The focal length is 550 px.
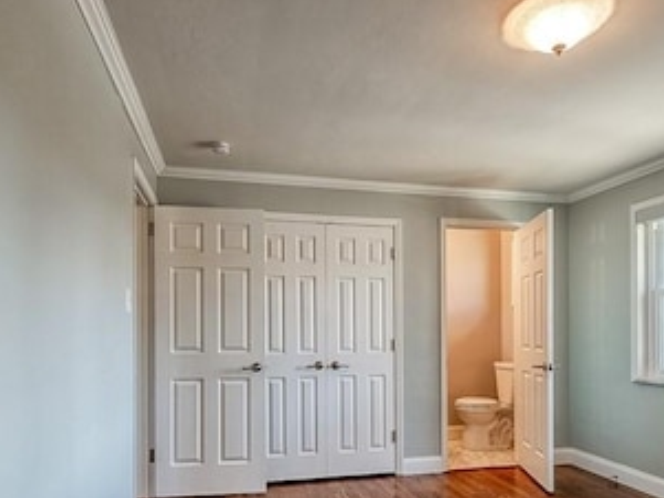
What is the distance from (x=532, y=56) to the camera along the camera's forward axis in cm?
239

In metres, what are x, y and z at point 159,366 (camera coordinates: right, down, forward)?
(-1.17, 0.82, 3.69)

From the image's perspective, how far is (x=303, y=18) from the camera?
2.16 metres

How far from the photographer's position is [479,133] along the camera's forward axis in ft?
10.9

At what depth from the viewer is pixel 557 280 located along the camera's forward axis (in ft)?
15.3

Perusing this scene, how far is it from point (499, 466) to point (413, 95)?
322cm

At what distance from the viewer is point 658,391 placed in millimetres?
3610

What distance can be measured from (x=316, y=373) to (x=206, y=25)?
2.66 metres

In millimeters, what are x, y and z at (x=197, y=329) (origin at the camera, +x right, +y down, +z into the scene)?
(-929, 580, 3785)

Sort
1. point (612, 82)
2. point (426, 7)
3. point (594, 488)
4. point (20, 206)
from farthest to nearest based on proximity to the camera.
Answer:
point (594, 488)
point (612, 82)
point (426, 7)
point (20, 206)

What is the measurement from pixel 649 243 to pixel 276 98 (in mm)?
2889

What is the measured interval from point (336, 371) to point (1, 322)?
123 inches

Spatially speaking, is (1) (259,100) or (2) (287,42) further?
(1) (259,100)

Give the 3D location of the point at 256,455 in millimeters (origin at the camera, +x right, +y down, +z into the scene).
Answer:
(-527, 1478, 3743)

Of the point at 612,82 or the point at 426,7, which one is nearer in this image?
the point at 426,7

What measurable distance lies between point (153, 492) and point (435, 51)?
3.21 metres

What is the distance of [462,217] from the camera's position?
4567mm

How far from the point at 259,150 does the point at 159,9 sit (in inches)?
62.6

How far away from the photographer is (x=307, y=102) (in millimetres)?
2913

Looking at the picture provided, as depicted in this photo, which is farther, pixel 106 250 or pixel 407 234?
pixel 407 234

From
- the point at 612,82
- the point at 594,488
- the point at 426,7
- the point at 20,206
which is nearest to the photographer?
the point at 20,206

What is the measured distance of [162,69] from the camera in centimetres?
258

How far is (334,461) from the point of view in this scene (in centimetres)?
407
